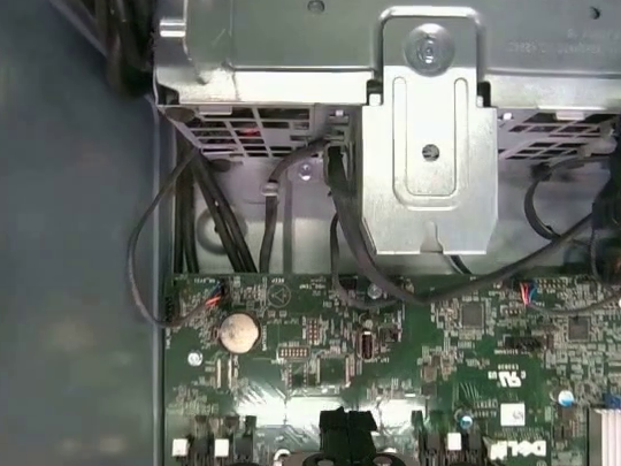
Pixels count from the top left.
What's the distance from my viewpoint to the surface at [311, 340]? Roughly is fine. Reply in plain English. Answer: It's 24 cm away.
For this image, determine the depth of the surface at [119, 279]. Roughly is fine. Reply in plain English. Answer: 19 cm from the camera.
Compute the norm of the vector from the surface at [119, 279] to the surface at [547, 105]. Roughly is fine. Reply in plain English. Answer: That's roughly 18 cm.
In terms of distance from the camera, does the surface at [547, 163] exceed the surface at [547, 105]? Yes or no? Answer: Yes.
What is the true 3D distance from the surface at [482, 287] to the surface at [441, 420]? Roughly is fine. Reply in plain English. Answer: Just about 8 cm.
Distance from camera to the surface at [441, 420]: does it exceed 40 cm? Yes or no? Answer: No.
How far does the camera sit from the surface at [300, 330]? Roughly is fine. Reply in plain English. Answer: Close to 24 cm.
